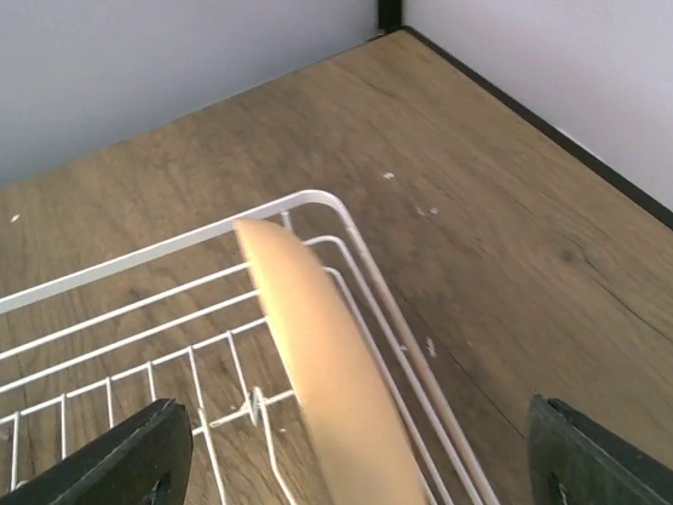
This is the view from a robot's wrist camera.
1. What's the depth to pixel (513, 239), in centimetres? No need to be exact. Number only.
40
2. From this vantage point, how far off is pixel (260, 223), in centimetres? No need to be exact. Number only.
19
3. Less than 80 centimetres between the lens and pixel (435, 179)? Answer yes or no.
yes
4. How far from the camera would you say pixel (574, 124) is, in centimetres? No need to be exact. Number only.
49
